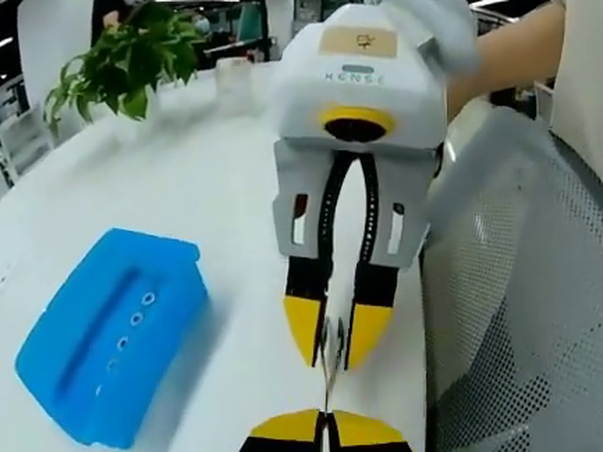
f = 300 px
Operator: How far from the chair at (564, 324) is the spot at (439, 198)?
Robot: 19.9 cm
Operator: What's the range from the camera to the chair at (564, 324)?
Robot: 13.1 cm
Operator: What's the z-distance of the spot at (504, 130) from the camera?
Robot: 22.6 cm
Operator: depth from camera for the spot at (437, 257)
Robot: 27.8 cm
Operator: Give me the range from the camera to the spot at (249, 249).
Robot: 29.0 cm
